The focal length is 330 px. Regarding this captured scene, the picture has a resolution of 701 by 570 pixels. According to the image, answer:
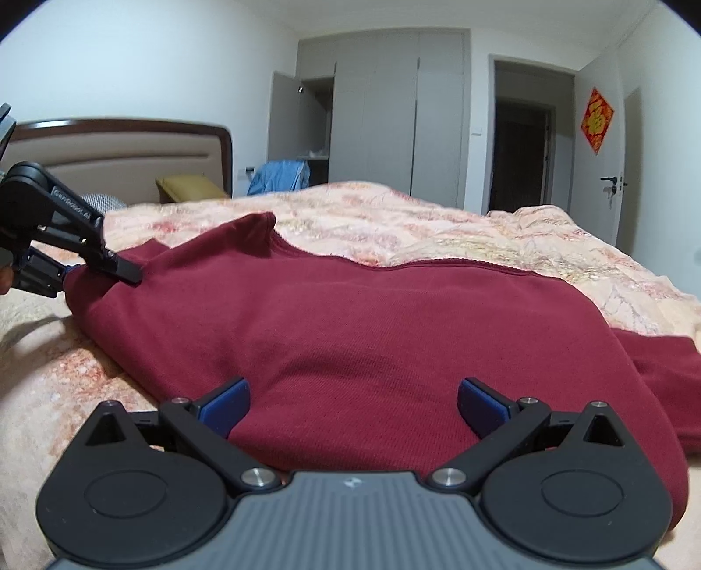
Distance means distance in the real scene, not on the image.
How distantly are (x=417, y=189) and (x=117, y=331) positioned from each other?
285.3 centimetres

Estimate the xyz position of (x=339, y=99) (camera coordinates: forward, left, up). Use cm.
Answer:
(267.4, 13.6, 198.8)

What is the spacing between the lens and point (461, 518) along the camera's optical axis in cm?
4.8

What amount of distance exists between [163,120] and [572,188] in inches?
123.59

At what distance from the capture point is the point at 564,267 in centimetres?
44.8

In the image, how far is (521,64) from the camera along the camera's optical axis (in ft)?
6.62

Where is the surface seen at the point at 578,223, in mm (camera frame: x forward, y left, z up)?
(2132, -1827, 676)

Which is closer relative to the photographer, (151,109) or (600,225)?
(151,109)

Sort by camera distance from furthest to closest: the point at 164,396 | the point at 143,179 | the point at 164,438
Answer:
the point at 143,179 → the point at 164,396 → the point at 164,438

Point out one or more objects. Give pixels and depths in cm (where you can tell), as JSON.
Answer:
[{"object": "headboard", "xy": [123, 154], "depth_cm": 129.3}, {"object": "yellow pillow", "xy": [189, 187], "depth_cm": 161.0}, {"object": "door", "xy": [607, 154], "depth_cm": 155.3}, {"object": "dark doorway", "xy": [519, 154], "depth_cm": 348.3}, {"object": "dark red sweatshirt", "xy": [373, 333]}]

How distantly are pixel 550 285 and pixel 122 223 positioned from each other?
0.90 m

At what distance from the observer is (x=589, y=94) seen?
1.64 m

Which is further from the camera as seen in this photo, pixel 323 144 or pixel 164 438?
pixel 323 144

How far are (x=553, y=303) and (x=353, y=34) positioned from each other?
345.5 centimetres

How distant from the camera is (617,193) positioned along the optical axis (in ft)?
4.87

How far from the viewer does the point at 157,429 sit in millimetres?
77

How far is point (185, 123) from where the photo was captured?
164.3 cm

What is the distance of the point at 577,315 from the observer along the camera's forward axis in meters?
0.20
